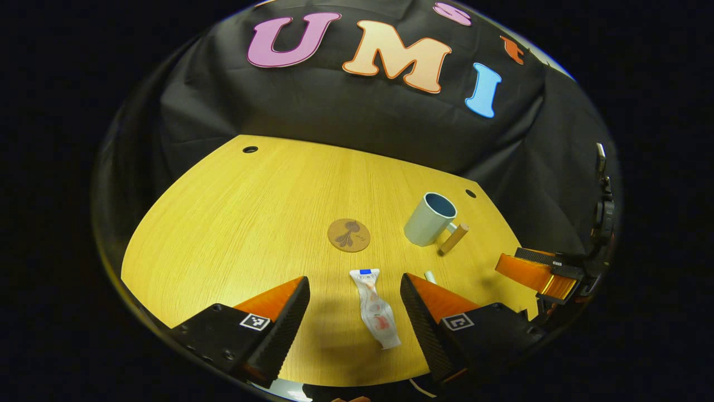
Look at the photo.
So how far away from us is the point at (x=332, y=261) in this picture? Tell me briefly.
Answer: Looks like 299 mm.
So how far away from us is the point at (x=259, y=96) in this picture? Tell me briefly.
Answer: Looks like 456 mm.
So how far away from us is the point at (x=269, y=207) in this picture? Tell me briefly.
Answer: Looks like 355 mm.
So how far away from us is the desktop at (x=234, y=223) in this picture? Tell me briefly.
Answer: Looks like 297 mm.
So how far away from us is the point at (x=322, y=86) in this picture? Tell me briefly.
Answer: Looks like 474 mm.
